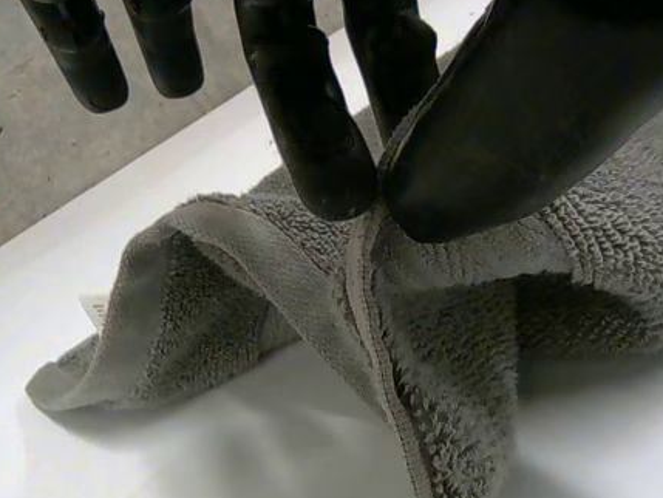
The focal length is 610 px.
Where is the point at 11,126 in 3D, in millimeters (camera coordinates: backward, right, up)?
(-660, -339, 130)

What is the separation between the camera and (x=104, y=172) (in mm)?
715

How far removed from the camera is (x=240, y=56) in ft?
2.528

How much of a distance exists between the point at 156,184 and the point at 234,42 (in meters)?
0.257

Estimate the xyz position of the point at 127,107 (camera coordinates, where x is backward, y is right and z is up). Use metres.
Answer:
(-0.717, -0.235, 0.164)

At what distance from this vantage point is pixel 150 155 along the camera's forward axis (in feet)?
2.339

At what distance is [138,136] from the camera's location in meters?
0.729

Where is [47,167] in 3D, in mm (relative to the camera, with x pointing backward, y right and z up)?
(-686, -314, 90)

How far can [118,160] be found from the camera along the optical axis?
72.2 centimetres

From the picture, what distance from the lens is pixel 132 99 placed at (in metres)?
0.717

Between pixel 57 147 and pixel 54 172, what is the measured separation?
2.8 cm

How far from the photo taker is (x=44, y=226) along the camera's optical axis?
0.657m

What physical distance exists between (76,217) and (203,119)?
0.662ft

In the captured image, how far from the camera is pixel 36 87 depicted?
665 mm

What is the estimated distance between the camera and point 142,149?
0.732 meters
